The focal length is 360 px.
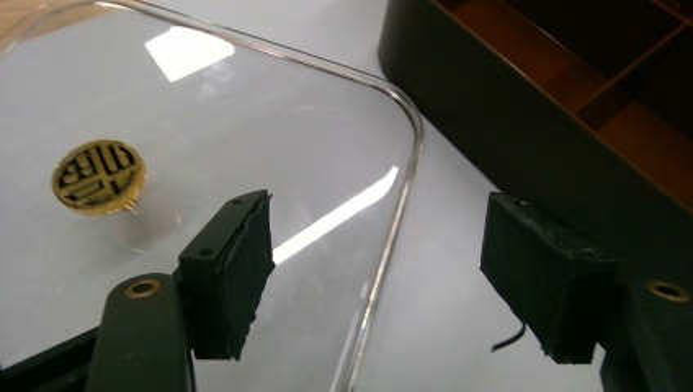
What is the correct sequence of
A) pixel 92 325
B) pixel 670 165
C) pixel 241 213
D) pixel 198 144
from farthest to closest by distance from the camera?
pixel 670 165 > pixel 198 144 > pixel 92 325 > pixel 241 213

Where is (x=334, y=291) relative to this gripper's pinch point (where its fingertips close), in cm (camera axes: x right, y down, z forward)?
(-1.5, 3.7, 5.1)

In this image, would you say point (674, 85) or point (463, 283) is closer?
point (463, 283)

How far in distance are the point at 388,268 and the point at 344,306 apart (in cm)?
2.8

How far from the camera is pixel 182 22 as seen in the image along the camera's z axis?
0.230 m

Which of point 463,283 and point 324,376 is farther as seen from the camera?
point 463,283

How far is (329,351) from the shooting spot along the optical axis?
0.503 feet

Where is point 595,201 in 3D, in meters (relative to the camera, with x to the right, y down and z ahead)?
(0.107, 0.002, 0.151)

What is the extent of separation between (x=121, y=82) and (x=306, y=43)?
0.371 feet

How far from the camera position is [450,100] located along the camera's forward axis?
18.9cm

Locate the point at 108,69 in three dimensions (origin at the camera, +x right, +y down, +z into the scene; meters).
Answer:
(-0.141, -0.075, 0.208)

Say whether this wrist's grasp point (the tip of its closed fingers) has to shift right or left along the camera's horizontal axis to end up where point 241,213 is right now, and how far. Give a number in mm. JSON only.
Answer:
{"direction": "left", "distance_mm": 35}

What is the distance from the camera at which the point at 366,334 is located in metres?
0.158

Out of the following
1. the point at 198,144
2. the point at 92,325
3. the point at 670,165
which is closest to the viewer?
the point at 92,325

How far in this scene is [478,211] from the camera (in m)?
0.189

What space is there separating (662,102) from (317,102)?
8.46 inches

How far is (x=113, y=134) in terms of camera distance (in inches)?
7.44

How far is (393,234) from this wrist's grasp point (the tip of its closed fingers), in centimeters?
6.8

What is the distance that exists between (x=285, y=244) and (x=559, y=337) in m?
0.126

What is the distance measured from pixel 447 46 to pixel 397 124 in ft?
0.169

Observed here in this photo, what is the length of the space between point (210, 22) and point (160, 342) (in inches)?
9.23

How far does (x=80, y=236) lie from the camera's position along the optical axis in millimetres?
164

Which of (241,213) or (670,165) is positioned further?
(670,165)

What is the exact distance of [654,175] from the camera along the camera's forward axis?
20.7 cm

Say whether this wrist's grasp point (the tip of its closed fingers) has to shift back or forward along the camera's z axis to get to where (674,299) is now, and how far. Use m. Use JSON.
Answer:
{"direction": "back", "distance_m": 0.053}

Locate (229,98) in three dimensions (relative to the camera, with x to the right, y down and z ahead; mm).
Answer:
(-68, -57, 206)

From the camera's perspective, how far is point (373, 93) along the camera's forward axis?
218 millimetres
